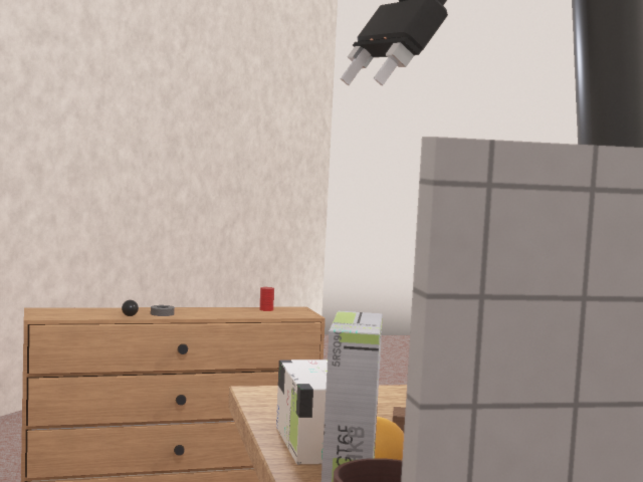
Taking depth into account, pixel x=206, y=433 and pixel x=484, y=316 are 2.10 m apart.
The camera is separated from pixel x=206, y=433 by 2.43 m.
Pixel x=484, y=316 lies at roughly 0.42 m from the camera.
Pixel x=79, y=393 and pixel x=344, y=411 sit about 1.76 m from each other.
